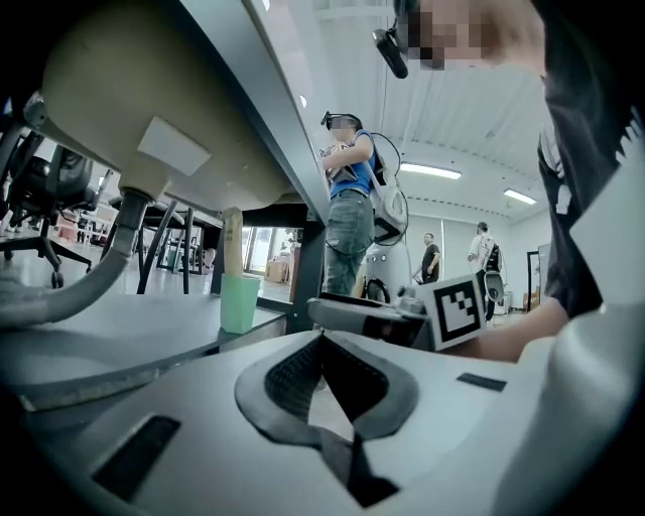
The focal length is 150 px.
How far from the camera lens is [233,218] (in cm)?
24.5

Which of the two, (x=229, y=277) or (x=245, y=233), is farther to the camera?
(x=245, y=233)

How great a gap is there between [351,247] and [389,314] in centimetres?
48.0

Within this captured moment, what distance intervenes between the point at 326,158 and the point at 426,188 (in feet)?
12.270

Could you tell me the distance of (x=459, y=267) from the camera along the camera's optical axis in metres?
3.360

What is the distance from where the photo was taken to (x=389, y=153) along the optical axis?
2319mm

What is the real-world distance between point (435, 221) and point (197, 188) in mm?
4945

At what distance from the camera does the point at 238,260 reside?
9.69 inches

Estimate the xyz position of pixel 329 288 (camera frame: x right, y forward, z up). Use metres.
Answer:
(0.031, 0.629, -0.130)

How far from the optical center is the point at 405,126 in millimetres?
1695

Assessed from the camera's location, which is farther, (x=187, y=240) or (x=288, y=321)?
(x=187, y=240)

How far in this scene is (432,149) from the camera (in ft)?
6.114

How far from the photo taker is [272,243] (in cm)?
462.8

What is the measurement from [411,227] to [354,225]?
156.94 inches

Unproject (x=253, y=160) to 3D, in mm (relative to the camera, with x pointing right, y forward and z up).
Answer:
(-101, 193, 145)

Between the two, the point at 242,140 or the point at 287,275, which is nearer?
the point at 242,140

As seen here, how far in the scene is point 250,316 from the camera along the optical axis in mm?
242
